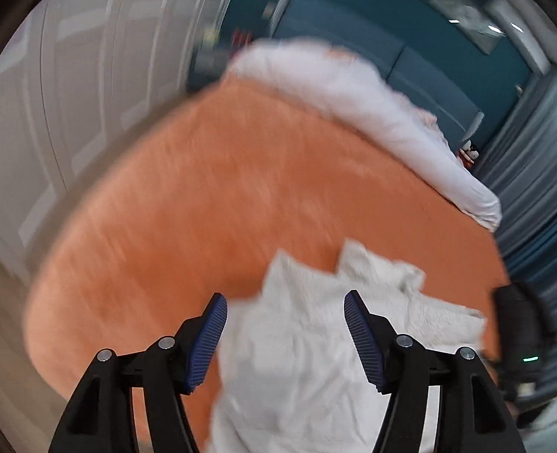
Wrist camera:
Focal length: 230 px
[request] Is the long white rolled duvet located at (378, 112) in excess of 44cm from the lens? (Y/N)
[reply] Y
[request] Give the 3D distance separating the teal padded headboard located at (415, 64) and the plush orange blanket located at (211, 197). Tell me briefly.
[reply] About 184.7cm.
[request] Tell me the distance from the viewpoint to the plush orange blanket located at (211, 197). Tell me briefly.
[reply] Somewhere near 42.0cm.
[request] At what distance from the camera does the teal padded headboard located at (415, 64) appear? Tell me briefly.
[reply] 120.7cm, roughly.
